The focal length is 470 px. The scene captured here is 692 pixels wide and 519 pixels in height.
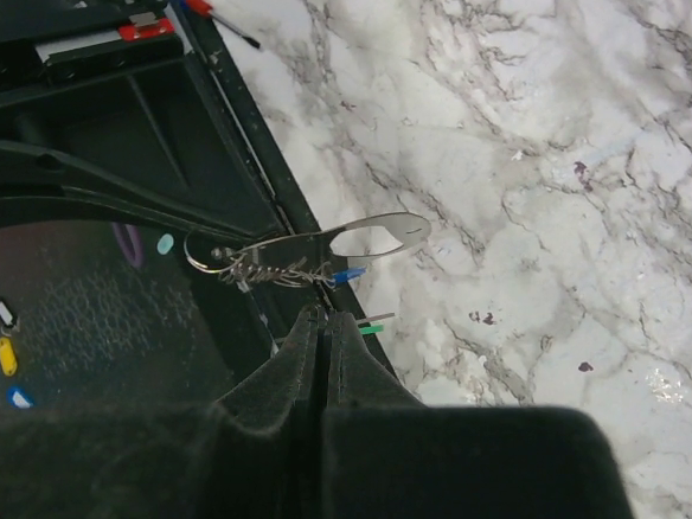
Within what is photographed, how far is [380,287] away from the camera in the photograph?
408mm

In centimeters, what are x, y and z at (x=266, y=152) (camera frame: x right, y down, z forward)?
(-7.7, -10.3, 44.8)

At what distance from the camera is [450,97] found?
1.252ft

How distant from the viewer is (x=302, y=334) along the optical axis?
0.116 metres

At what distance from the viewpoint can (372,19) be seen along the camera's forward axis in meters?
0.403

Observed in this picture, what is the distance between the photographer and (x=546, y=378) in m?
0.362

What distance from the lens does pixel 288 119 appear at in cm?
43.5

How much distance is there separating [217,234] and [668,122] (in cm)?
33.1

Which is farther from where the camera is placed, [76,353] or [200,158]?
[76,353]

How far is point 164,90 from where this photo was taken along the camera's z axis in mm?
182

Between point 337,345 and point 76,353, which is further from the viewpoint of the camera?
point 76,353

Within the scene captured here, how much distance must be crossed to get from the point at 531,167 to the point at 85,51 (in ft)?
1.014

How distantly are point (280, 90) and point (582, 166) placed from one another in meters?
0.272

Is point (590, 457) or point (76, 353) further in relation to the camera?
point (76, 353)

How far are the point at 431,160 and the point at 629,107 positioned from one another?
15.0 cm

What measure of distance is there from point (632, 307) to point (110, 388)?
52.3 cm

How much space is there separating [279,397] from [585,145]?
1.142ft

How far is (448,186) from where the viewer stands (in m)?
0.385

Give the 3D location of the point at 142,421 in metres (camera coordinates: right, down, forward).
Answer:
(-0.014, 0.011, 0.033)

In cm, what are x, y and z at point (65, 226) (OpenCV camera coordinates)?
(-32.6, -3.8, 53.9)

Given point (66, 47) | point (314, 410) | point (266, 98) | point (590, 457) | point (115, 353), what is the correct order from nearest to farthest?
point (590, 457) < point (314, 410) < point (66, 47) < point (266, 98) < point (115, 353)

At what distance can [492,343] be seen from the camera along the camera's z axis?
1.234 feet

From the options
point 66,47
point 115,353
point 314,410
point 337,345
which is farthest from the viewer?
point 115,353
